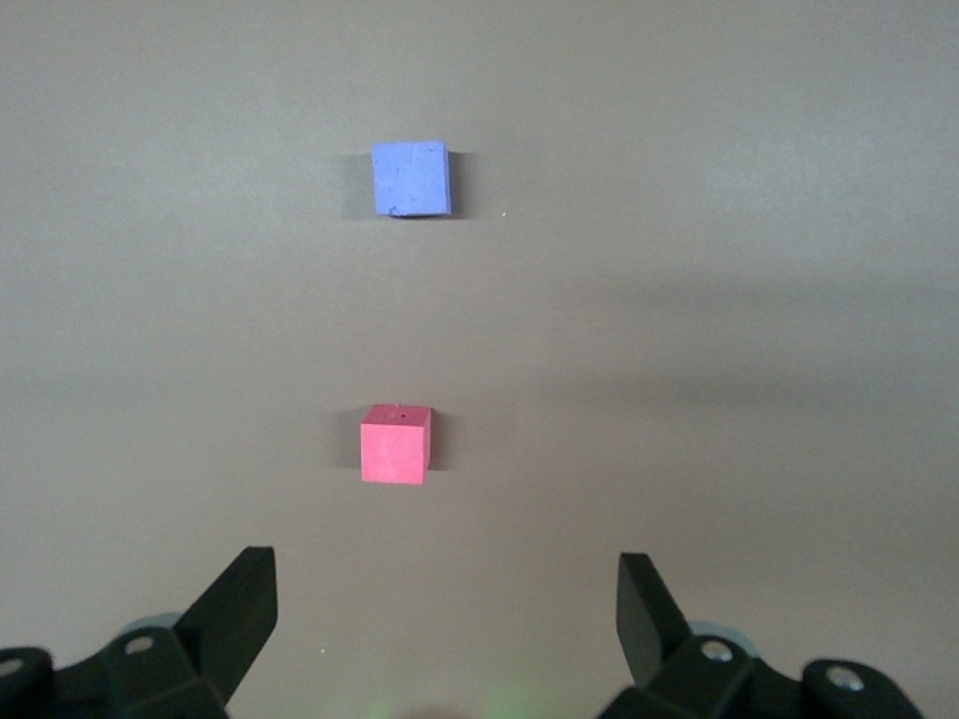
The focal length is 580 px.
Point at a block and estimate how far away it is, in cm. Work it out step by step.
Location: (411, 171)
Opposite edges: (374, 181), (448, 177)
Span in pixels = √((448 - 374)² + (181 - 177)²) = 74 px
Actual span ≈ 6.3 cm
Depth = focal length · actual span / span in pixels = 580 · 6.3 / 74 = 49.4 cm
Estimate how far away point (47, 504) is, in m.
0.637
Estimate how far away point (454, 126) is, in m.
0.538
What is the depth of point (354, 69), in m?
0.528
